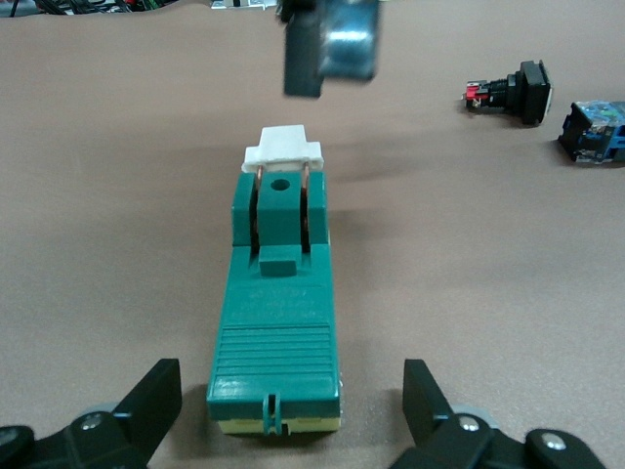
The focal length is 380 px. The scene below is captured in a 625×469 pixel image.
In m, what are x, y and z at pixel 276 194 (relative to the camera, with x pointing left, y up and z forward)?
(0.017, 0.019, 0.164)

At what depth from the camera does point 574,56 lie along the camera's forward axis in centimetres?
40.8

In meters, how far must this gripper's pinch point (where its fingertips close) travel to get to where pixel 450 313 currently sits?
0.08

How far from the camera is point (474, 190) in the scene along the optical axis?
9.52 inches

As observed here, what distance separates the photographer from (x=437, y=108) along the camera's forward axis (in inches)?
12.78

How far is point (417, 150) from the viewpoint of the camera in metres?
0.28

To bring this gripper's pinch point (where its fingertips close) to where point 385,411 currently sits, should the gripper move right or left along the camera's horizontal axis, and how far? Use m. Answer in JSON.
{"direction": "right", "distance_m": 0.037}

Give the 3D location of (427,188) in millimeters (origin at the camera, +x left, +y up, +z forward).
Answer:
(-72, 33, 245)

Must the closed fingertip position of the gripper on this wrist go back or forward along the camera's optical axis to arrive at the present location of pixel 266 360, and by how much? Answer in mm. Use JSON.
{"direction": "back", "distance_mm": 36}

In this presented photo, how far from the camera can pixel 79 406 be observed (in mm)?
149

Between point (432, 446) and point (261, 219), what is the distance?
0.10 m

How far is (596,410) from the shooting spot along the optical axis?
14.2 centimetres

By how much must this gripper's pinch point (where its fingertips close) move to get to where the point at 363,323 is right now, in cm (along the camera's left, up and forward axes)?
(-3.2, 2.3, 0.8)

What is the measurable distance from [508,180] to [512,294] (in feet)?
0.32

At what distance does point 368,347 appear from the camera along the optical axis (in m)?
0.16

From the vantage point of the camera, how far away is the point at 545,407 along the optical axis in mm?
144

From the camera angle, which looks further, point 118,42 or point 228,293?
point 118,42

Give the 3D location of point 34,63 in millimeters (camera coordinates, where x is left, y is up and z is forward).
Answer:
(323, 202, 432)

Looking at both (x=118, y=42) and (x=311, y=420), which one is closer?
(x=311, y=420)

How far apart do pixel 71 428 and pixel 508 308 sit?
175 mm

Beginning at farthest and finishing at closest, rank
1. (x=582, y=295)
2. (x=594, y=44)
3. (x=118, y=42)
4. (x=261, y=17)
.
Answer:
(x=261, y=17), (x=118, y=42), (x=594, y=44), (x=582, y=295)

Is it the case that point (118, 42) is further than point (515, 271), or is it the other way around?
point (118, 42)

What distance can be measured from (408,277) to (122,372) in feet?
0.45

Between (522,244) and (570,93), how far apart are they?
226 millimetres

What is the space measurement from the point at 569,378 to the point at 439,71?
0.33 metres

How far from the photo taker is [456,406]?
0.14 meters

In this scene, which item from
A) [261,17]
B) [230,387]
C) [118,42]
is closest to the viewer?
[230,387]
